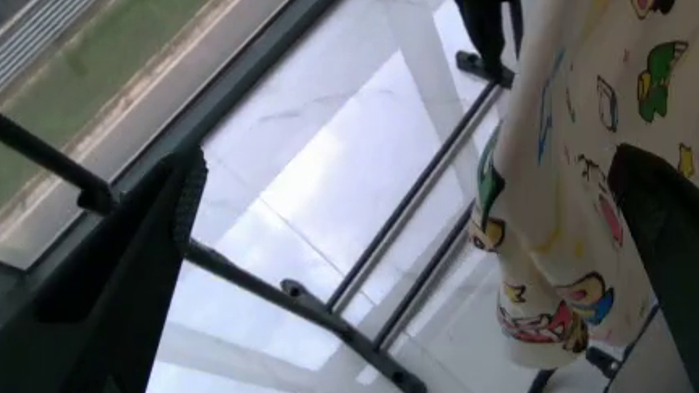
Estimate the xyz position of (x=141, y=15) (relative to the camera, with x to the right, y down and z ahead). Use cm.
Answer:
(-44.1, -38.6, 111.4)

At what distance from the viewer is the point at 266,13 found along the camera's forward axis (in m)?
1.27

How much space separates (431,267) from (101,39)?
815mm

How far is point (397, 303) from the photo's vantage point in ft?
3.14

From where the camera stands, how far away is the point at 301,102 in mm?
1179

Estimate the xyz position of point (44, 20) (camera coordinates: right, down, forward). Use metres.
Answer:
(-0.585, -0.339, 1.009)

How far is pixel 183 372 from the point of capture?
1.01 meters

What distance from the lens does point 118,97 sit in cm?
117.5

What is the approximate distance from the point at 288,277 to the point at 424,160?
34.7cm

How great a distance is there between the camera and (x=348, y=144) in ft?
3.60

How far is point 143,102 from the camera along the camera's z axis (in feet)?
3.93

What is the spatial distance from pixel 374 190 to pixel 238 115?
39.5 cm

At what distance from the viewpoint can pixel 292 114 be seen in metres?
1.17

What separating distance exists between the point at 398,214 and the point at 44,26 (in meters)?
0.77

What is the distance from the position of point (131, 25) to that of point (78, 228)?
1.574ft

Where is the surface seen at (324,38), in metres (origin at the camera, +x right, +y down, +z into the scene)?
(-0.059, -0.375, 1.236)

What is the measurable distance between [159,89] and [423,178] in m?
0.64

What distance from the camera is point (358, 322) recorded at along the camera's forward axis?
964mm
